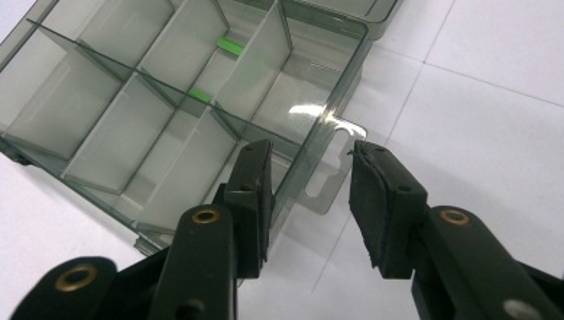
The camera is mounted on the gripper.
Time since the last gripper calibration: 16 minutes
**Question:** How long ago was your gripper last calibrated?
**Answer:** My gripper was last calibrated 16 minutes ago.

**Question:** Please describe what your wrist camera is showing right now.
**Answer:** A clear, grey-tinted plastic box divided into compartments sits open on a white surface marked with thin lines. Two black gripper fingers reach in from the bottom of the view, one on each side of a tab on the box's edge. A couple of small bright green pieces can be seen among the dividers.

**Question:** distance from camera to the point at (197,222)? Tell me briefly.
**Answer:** The depth of the point at (197,222) is 7.1 cm.

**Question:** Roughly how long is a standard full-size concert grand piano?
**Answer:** A concert grand piano is roughly 2.7 metres, or about 9 feet, long.

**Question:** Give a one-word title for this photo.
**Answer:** Organizer

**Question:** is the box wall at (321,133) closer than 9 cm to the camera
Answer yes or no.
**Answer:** No.

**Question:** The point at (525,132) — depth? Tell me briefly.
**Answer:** From the lens, the point at (525,132) is about 15.4 cm away.

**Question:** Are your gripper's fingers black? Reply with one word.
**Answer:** Yes

